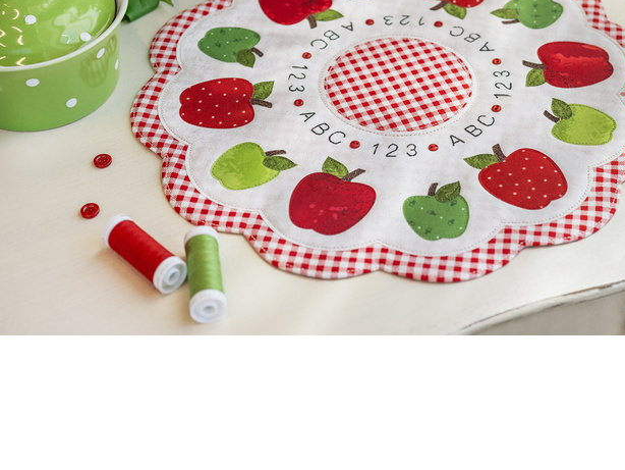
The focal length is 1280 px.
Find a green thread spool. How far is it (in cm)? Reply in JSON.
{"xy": [205, 275], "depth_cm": 70.8}
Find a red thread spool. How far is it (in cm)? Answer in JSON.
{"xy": [145, 254], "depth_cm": 71.9}
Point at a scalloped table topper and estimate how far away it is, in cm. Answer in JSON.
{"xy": [400, 110], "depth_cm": 81.5}
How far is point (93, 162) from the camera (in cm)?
78.4
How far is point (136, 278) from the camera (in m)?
0.72
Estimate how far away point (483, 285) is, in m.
0.72
